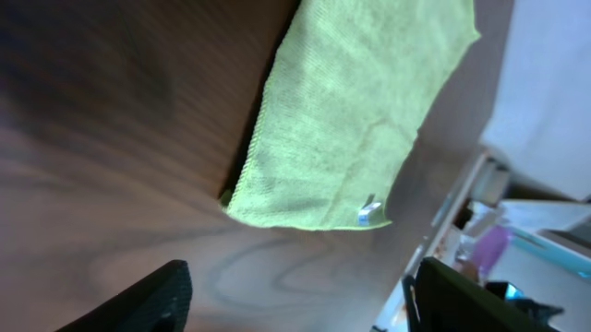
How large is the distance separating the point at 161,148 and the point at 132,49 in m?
0.05

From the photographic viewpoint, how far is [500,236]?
1562 mm

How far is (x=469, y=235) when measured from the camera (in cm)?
122.1

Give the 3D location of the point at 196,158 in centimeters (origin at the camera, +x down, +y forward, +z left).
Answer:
(-0.5, 16.4, 5.6)

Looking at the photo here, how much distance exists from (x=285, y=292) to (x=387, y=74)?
0.25 meters

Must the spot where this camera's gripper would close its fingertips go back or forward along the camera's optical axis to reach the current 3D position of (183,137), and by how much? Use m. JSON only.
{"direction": "forward", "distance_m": 0.057}

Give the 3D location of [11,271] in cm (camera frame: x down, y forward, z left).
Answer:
(4.2, 12.0, 11.6)

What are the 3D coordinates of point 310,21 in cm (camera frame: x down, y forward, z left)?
(-8.9, 18.2, -0.7)

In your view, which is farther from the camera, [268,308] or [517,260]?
[517,260]

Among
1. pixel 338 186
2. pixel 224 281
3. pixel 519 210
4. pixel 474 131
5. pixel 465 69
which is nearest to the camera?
pixel 224 281

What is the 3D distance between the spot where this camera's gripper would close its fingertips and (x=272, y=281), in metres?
0.21

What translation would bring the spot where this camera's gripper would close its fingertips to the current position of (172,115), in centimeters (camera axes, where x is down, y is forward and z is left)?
(-5.8, 4.8, 5.9)

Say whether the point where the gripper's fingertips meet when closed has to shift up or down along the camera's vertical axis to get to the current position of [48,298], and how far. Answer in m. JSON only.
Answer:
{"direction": "down", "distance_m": 0.026}

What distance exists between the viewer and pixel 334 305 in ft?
1.62

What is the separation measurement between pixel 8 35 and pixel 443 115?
0.52m

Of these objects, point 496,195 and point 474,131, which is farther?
point 496,195

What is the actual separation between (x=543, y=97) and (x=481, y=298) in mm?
921

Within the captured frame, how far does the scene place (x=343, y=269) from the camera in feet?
1.46

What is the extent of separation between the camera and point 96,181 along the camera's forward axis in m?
0.13

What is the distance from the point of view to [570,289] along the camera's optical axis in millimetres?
2302

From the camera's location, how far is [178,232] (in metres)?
0.18

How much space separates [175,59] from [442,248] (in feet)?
4.21

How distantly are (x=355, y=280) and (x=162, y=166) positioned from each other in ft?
1.48

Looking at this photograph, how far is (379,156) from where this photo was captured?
35.6cm

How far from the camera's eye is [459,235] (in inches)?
47.72

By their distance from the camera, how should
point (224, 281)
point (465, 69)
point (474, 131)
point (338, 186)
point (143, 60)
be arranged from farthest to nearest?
point (474, 131) → point (465, 69) → point (338, 186) → point (224, 281) → point (143, 60)
